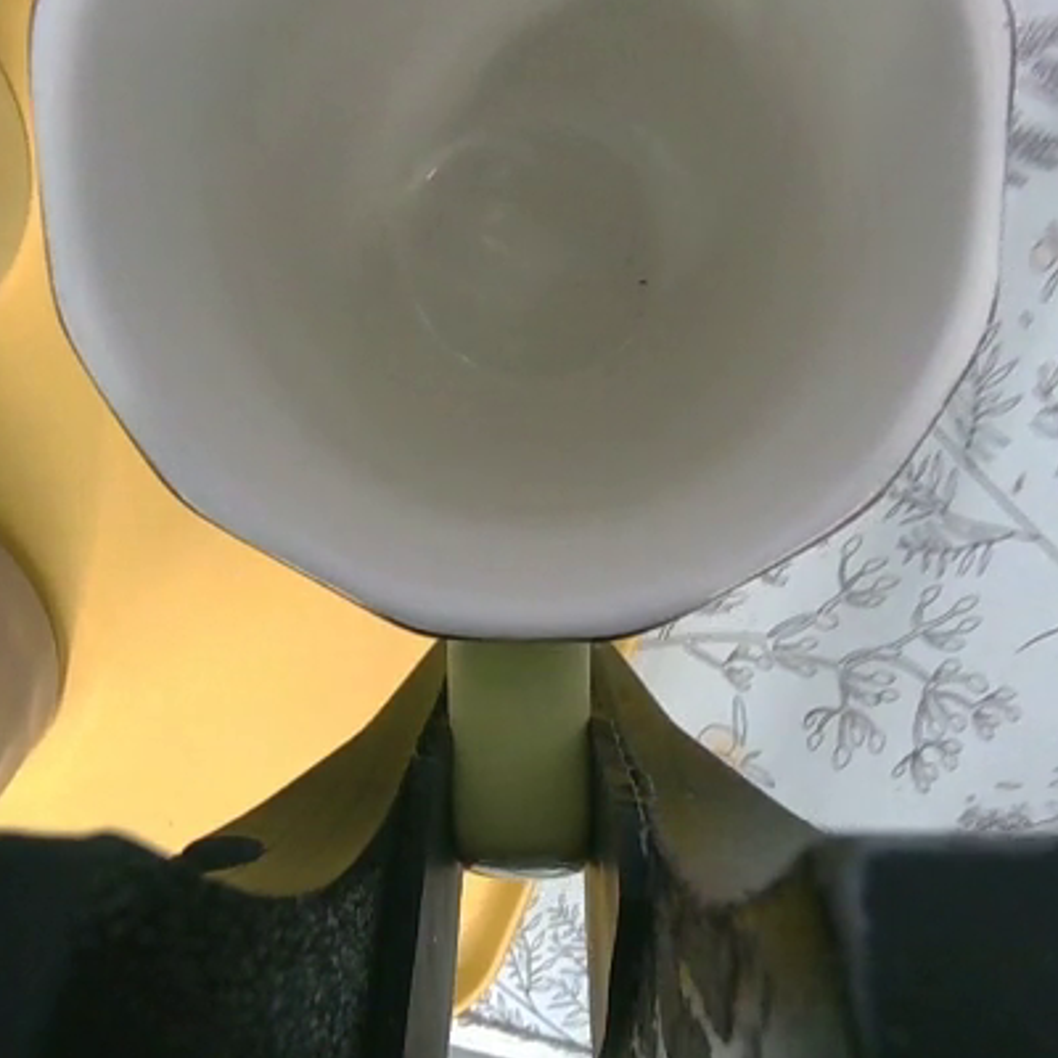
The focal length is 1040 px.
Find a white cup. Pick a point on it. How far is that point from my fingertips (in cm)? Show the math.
Where the fingertips would meet: pixel (525, 665), depth ~ 14.9 cm
White cup: pixel (506, 390), depth ~ 13.0 cm
Ahead = object depth - fingertip depth = 13.0 - 14.9 = -1.9 cm
Right of the fingertips ~ -0.2 cm
Down from the fingertips ~ -3.7 cm
Straight-line distance = sqrt(ahead**2 + right**2 + down**2) = sqrt((-1.9)**2 + (-0.2)**2 + (-3.7)**2) = 4.2 cm
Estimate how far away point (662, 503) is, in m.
0.100
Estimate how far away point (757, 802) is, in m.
0.088
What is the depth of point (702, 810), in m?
0.085
